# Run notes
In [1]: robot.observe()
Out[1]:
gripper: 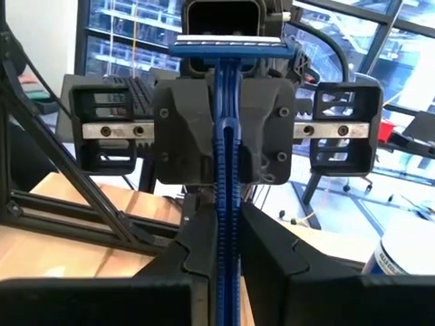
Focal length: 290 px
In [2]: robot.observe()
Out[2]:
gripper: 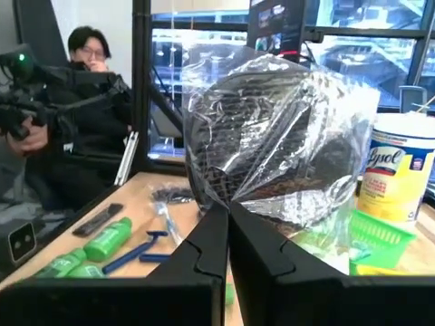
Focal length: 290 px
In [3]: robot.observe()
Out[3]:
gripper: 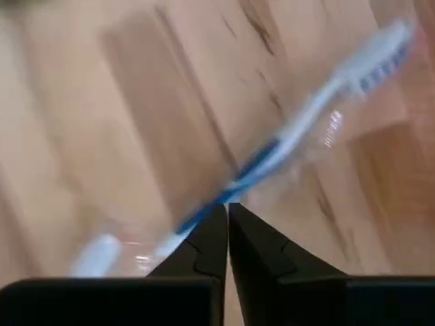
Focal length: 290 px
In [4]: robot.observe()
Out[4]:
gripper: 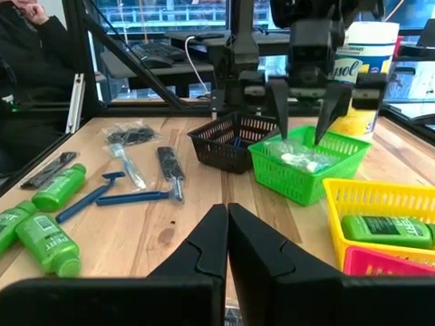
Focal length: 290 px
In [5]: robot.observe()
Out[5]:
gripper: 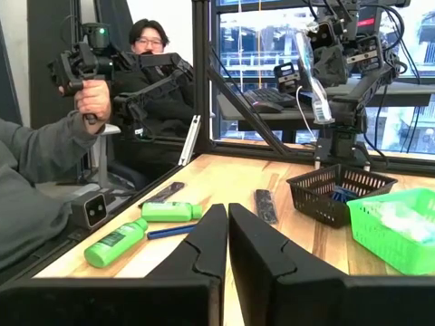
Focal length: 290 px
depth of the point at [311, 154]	30.2in.
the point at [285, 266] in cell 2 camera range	2.4in.
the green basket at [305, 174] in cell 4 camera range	14.1in.
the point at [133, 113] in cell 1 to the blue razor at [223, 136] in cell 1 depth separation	2.9in.
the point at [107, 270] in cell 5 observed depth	14.3in.
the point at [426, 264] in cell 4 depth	9.1in.
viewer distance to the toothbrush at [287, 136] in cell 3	6.0in.
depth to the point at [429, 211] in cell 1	124.0in.
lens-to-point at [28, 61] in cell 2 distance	26.5in.
